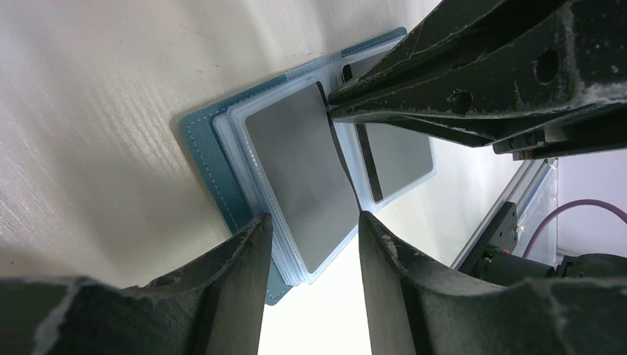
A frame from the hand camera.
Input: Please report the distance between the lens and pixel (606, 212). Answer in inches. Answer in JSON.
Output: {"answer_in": 20.7}
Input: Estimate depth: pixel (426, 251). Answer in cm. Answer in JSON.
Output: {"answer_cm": 27.7}
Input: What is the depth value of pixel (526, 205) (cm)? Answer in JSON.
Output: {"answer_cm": 43.5}
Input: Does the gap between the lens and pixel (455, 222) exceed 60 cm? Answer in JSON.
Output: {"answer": false}
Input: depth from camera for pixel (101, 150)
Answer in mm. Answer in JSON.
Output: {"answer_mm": 112}
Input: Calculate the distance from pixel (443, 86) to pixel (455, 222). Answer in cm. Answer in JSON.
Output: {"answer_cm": 22.6}
